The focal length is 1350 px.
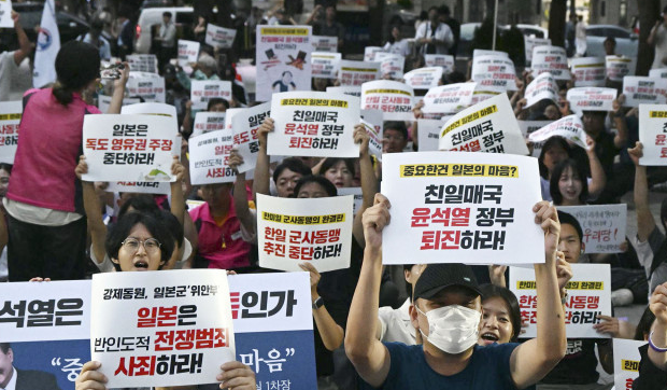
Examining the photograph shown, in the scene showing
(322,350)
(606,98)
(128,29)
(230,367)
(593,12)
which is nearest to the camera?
(230,367)

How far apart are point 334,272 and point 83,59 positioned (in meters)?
1.81

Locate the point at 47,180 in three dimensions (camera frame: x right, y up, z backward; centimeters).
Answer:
(-156, 8, -744)

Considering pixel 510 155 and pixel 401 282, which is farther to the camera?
pixel 401 282

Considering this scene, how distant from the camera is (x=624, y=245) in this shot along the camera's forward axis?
29.1ft

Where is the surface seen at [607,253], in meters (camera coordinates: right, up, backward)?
(1.85, -0.40, -9.03)

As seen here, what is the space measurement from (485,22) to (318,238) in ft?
80.6

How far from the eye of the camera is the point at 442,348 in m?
4.12

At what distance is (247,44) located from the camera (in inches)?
1165

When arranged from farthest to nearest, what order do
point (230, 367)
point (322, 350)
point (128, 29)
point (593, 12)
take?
point (593, 12), point (128, 29), point (322, 350), point (230, 367)

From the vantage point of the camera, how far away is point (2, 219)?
7198 millimetres

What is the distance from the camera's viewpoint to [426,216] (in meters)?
4.30

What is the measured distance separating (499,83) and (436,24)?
36.7 feet

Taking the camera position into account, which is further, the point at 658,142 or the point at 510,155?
the point at 658,142

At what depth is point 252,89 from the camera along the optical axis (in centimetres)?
2468

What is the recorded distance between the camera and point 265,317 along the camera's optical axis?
562cm

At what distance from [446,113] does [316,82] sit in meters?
3.88

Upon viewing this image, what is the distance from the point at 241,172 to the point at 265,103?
74 cm

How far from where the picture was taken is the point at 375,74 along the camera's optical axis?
1490 cm

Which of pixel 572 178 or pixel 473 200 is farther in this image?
pixel 572 178

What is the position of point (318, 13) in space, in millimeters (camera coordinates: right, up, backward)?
(-219, 2758, -20595)

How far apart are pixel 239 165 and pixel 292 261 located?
1.91 m

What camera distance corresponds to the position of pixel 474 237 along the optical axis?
433 centimetres
